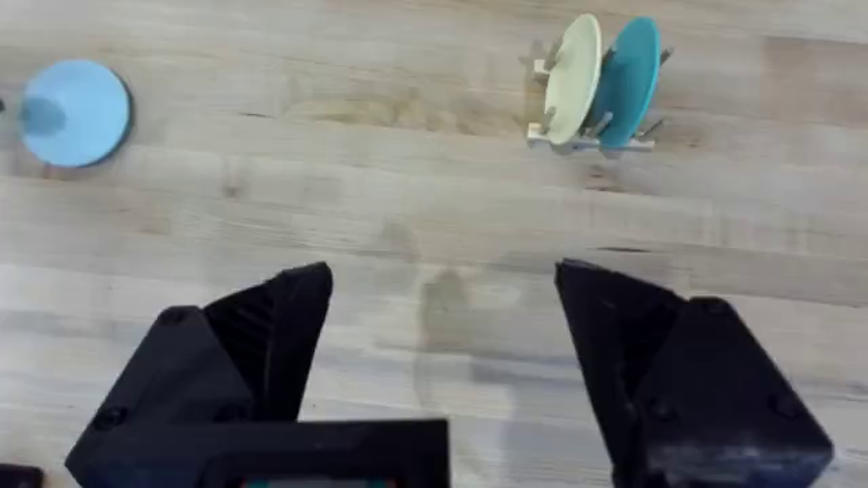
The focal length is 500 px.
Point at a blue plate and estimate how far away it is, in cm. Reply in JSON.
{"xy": [73, 117], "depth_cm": 52.0}
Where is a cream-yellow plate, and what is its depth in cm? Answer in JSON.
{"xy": [574, 76], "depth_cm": 44.5}
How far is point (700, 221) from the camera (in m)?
0.50
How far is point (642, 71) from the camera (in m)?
0.42
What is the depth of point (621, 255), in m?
0.50
